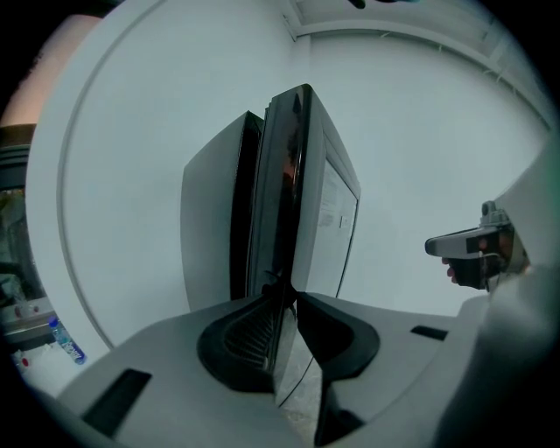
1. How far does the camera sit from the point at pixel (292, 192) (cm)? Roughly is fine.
9 centimeters, roughly.
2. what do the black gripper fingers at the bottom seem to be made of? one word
plastic
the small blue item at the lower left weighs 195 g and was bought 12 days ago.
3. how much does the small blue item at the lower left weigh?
it weighs 195 g.
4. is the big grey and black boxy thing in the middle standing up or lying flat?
standing upright
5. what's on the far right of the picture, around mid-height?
a hand holding a grey and black device
